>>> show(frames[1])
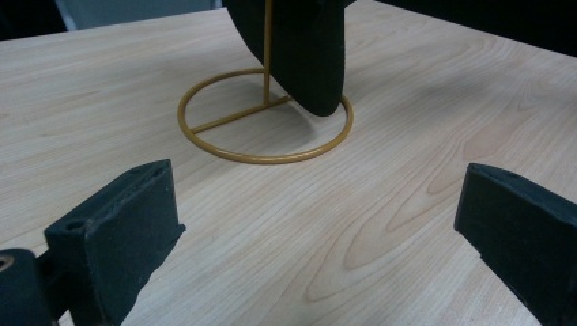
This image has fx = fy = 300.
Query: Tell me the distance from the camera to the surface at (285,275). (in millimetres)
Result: approximately 156 millimetres
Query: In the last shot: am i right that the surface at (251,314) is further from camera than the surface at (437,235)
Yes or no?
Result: no
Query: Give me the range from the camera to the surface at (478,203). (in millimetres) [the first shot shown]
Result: approximately 79 millimetres
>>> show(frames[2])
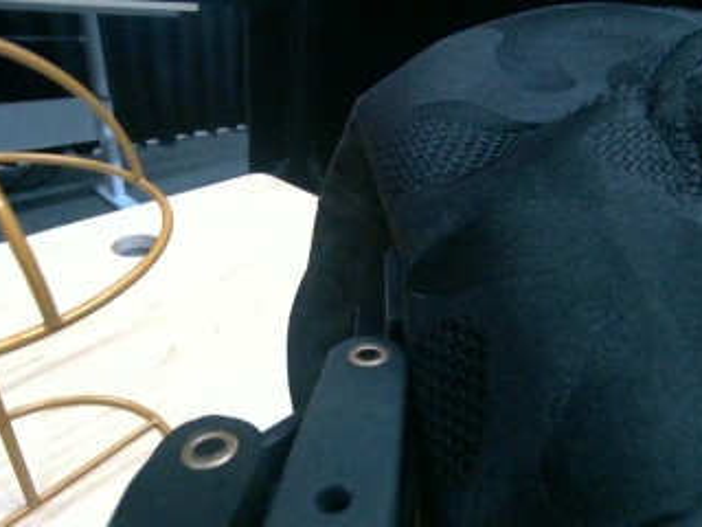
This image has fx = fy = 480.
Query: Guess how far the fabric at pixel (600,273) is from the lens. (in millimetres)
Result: approximately 59 millimetres
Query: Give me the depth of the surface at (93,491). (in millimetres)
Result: approximately 299 millimetres
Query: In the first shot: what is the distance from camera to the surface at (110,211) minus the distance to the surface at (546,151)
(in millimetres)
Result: approximately -187 millimetres
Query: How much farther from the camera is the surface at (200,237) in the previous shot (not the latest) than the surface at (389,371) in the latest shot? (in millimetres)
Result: 95 millimetres
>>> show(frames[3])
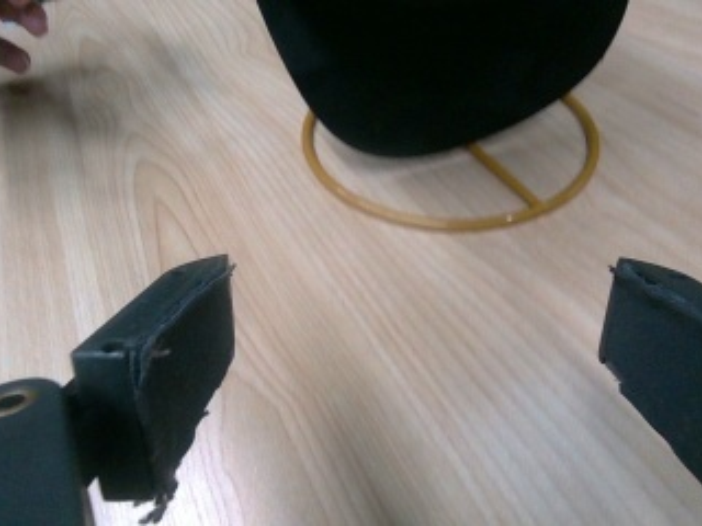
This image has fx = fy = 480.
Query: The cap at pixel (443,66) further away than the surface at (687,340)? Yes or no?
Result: yes
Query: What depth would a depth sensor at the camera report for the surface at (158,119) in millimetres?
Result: approximately 291 millimetres
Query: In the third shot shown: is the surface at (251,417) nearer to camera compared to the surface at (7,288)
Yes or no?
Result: yes
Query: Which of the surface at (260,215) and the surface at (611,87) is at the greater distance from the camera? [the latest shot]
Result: the surface at (611,87)
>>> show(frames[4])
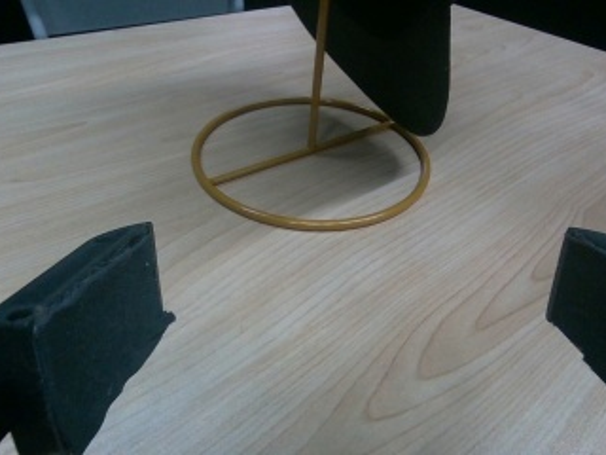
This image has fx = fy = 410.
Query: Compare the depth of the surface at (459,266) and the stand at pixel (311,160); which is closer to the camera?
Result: the surface at (459,266)
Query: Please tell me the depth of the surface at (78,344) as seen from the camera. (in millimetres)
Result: approximately 64 millimetres
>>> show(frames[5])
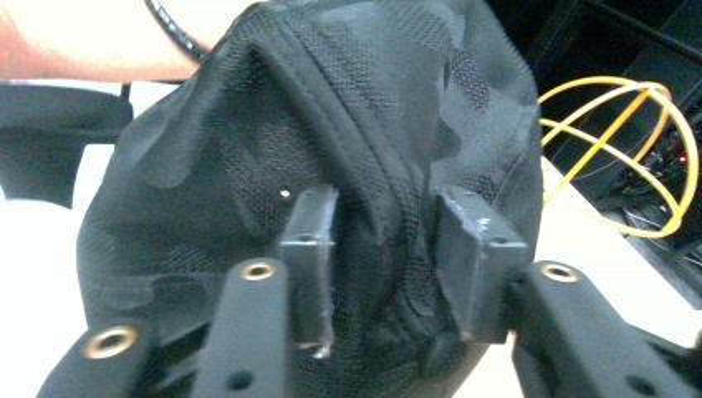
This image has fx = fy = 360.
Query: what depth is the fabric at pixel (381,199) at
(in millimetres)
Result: approximately 114 millimetres
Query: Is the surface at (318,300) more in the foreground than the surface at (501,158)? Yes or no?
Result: yes
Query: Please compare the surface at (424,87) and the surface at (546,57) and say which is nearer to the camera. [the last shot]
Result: the surface at (424,87)
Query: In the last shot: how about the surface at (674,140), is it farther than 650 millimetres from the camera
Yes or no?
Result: yes
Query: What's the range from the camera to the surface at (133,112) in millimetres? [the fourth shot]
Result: approximately 321 millimetres
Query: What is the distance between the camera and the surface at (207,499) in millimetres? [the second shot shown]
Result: approximately 57 millimetres
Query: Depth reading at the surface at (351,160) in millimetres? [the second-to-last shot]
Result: approximately 281 millimetres
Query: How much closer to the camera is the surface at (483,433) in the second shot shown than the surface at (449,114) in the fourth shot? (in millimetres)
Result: 278 millimetres
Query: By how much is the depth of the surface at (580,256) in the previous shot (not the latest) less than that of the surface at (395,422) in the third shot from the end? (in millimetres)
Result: 81 millimetres
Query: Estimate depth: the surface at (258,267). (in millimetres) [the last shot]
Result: approximately 71 millimetres
